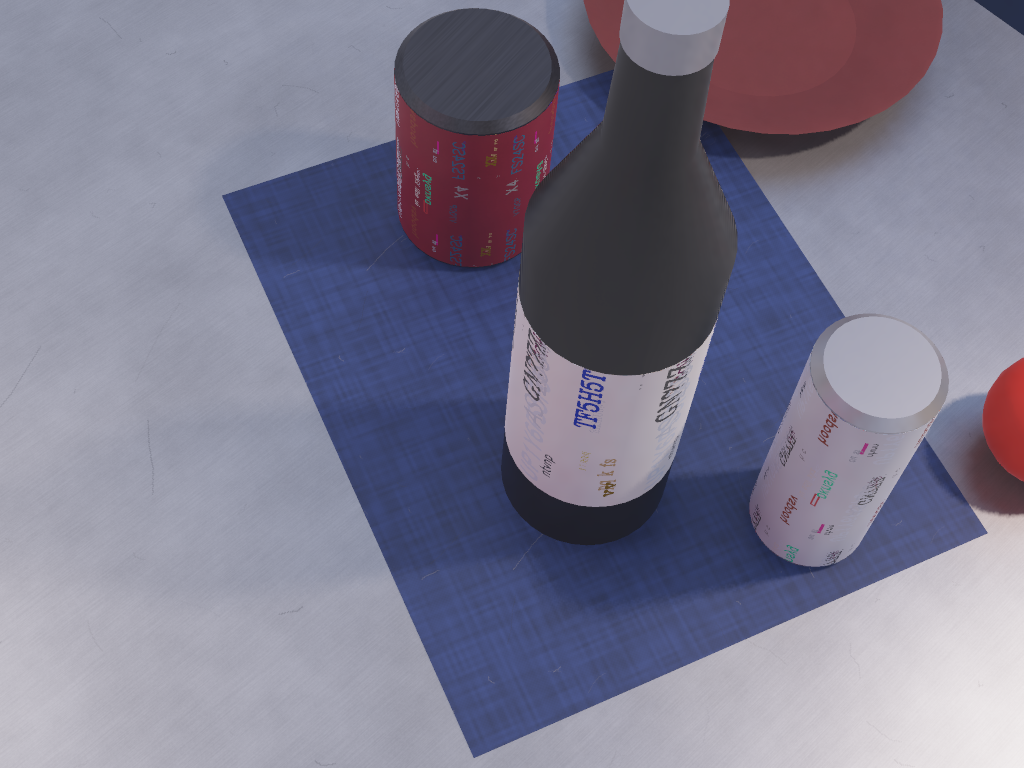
[request] How far does the camera sit from the can at 472,132 in inches?
[reply] 25.7
[request] Am I right that the bottle at 620,289 is closer to the camera than the spot at pixel 502,288, or not?
[reply] Yep
[request] How far does the camera sit from the spot at pixel 110,568 in inches?
[reply] 25.9
[request] depth from camera for the spot at pixel 809,522
I need it in inches.
[reply] 25.0
[request] does the spot at pixel 168,334 sit further than 14 in away from the lens
[reply] Yep
[request] Compute the depth of the spot at pixel 603,536 in camera coordinates. I need it in inches.
[reply] 26.3
